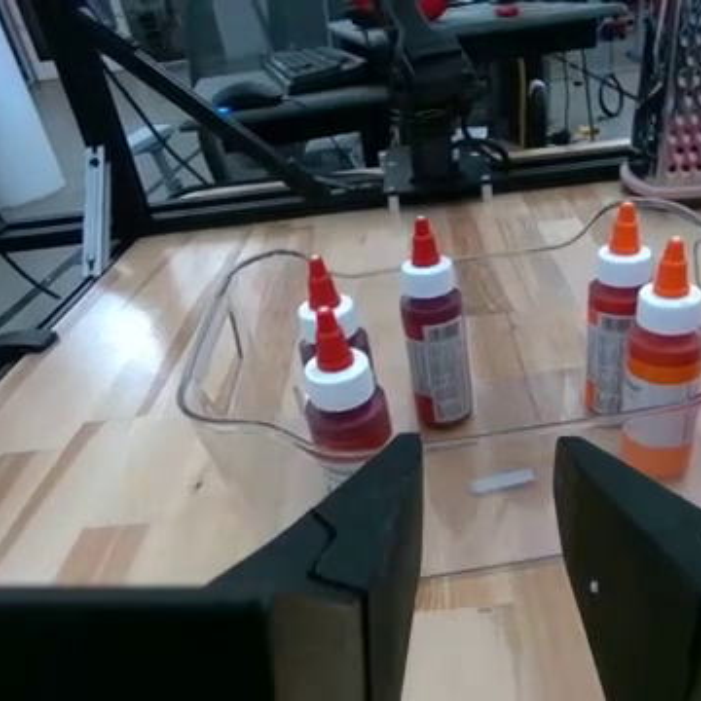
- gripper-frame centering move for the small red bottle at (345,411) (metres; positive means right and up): [-0.045, -0.056]
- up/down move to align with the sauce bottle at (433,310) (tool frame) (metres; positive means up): -0.037
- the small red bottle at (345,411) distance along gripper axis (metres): 0.135
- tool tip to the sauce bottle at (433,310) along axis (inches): 8.4
